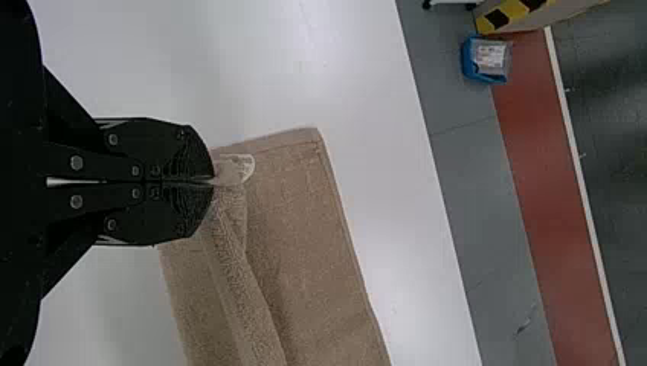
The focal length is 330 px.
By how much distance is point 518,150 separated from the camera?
6.764 feet

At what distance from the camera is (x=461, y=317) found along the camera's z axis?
0.471m

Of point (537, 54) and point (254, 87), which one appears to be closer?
point (254, 87)

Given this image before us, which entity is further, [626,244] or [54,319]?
[626,244]

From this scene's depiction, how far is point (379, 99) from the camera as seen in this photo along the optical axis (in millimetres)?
427

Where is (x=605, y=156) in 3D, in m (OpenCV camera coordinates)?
(2.391, -0.216, 2.778)

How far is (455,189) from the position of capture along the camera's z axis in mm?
1702

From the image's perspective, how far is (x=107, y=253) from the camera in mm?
264

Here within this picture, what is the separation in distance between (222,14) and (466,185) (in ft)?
5.471

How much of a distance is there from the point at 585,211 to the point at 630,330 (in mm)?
1193

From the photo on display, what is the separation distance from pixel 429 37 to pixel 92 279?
1.815 meters

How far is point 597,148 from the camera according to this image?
106.42 inches

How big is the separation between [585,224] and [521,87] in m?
1.218

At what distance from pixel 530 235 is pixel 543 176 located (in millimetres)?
446

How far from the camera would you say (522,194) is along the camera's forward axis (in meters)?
2.047

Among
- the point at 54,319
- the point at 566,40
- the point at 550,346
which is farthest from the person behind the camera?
the point at 566,40

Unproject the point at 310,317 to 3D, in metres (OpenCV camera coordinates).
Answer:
(-0.014, 0.144, 0.347)

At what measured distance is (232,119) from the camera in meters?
0.332

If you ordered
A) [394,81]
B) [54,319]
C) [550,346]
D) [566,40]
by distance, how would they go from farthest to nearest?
[566,40], [550,346], [394,81], [54,319]

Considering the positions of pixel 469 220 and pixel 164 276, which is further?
pixel 469 220

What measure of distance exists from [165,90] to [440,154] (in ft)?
5.079

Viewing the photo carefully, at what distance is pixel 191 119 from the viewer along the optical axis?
0.313 meters

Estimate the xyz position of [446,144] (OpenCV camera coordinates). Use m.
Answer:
(0.630, -0.193, 1.695)
